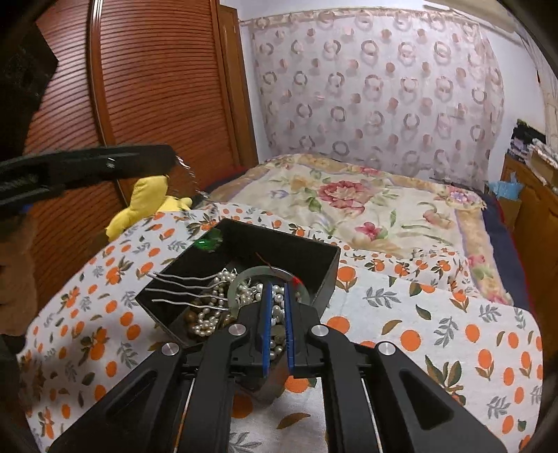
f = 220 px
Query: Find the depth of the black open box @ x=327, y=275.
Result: I'd estimate 15 cm.
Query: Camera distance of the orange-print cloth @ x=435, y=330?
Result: Around 14 cm.
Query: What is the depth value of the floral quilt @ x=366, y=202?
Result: I'd say 87 cm.
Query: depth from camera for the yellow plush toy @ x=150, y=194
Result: The camera is 51 cm from the yellow plush toy @ x=150, y=194.
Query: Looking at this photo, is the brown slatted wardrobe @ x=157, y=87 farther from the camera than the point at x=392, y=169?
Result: no
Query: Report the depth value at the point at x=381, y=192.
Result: 93 cm, roughly.
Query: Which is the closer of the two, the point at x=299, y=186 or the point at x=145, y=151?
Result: That's the point at x=145, y=151.
